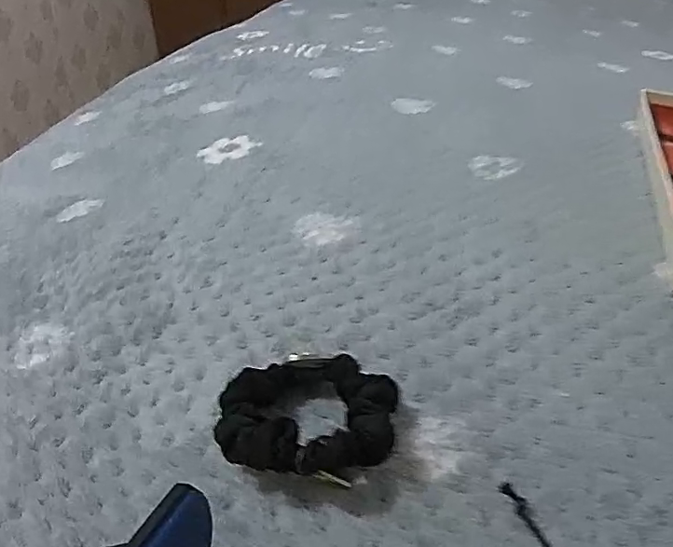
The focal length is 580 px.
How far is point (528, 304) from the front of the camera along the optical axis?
0.835ft

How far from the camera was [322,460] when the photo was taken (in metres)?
0.178

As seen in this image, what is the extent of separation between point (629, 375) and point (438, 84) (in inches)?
15.62

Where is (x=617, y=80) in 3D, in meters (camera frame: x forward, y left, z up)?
(0.539, -0.289, 0.214)

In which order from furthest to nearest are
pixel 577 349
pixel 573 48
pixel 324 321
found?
pixel 573 48 → pixel 324 321 → pixel 577 349

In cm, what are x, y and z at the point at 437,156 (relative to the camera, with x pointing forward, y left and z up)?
(39.6, -6.9, 8.3)

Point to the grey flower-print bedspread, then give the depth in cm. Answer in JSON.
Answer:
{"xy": [352, 182], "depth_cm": 37.3}

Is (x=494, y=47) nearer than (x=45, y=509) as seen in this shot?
No

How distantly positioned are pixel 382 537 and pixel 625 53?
0.696 meters

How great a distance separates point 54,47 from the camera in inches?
55.22

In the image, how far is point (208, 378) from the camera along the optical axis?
0.238 metres

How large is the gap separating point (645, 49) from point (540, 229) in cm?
54.1

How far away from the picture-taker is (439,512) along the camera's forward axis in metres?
0.175

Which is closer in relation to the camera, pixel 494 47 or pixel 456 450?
pixel 456 450

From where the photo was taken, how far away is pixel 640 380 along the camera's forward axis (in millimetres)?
208

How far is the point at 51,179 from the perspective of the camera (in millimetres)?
464

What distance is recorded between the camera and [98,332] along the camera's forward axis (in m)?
0.271

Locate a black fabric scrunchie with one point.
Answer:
(308, 426)

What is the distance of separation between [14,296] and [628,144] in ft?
1.447
